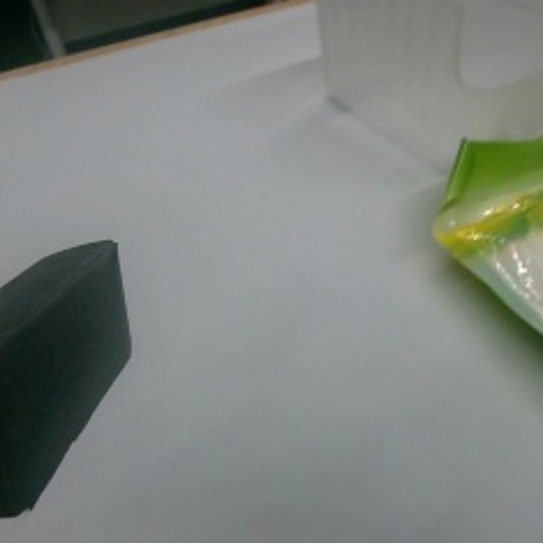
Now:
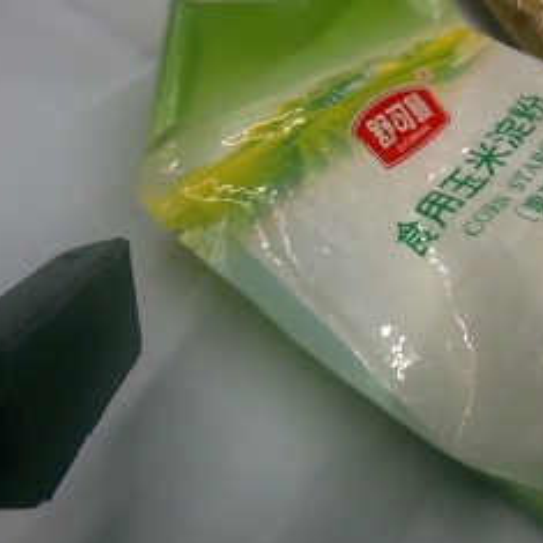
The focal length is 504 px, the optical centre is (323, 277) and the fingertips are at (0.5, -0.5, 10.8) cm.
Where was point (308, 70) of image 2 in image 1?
[542, 179]
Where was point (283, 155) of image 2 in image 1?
[517, 221]
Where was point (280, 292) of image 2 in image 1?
[508, 289]
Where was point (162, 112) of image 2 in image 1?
[450, 194]
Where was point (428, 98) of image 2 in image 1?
out of view
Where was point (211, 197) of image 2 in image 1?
[472, 238]
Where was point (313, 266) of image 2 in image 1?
[529, 279]
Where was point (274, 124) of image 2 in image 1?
[514, 205]
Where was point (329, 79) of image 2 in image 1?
out of view
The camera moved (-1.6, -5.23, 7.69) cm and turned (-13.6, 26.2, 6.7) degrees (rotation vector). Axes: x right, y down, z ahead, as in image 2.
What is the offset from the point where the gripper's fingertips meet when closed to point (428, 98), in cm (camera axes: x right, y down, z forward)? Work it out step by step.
In image 1: out of view, so can't triangulate
Depth ≈ 15.6 cm
Right of the camera = (x − centre x) × depth ÷ focal length = (428 − 323) × 15.6 ÷ 504 = 3.2 cm
Down from the camera = (y − centre y) × depth ÷ focal length = (98 − 277) × 15.6 ÷ 504 = -5.5 cm
Offset = (right, down, depth) − fingertips = (3.2, -5.5, 15.6) − (0.5, -0.5, 10.8) = (2.7, -5.0, 4.8) cm
Between the fingers? no
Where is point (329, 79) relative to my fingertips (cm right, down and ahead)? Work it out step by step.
In image 1: out of view, so can't triangulate
Depth ≈ 15.2 cm
Right of the camera = (x − centre x) × depth ÷ focal length = (329 − 323) × 15.2 ÷ 504 = 0.2 cm
Down from the camera = (y − centre y) × depth ÷ focal length = (79 − 277) × 15.2 ÷ 504 = -6.0 cm
Offset = (right, down, depth) − fingertips = (0.2, -6.0, 15.2) − (0.5, -0.5, 10.8) = (-0.3, -5.5, 4.4) cm
Between the fingers? no
